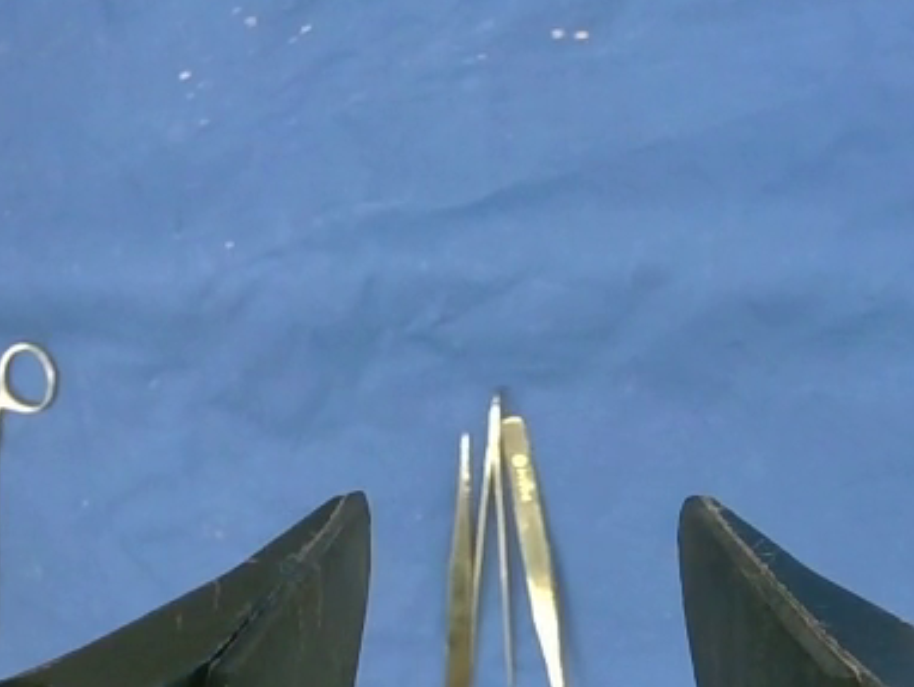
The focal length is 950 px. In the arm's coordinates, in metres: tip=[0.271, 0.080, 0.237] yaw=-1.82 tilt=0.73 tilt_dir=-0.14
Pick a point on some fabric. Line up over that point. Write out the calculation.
Fabric: pixel (328, 128)
Where the gripper would land: (585, 366)
Offset right in the image ≈ -0.097 m
Offset up in the image ≈ 0.090 m
Image right, in the arm's axes = (cos(yaw), sin(yaw)) = (cos(-1.82), sin(-1.82)) = (-0.247, -0.969)
Image up, in the arm's axes = (-sin(yaw), cos(yaw)) = (0.969, -0.247)
Move = offset right × image right + offset up × image up = -0.097 × (-0.247, -0.969) + 0.090 × (0.969, -0.247) = (0.111, 0.072) m
Target = tip + move = (0.271, 0.080) + (0.111, 0.072) = (0.382, 0.152) m
Distance to move = √(0.111² + 0.072²) = 0.132 m
Lined up before moving (within 0.02 m)? 0.132 ≥ 0.02, so no
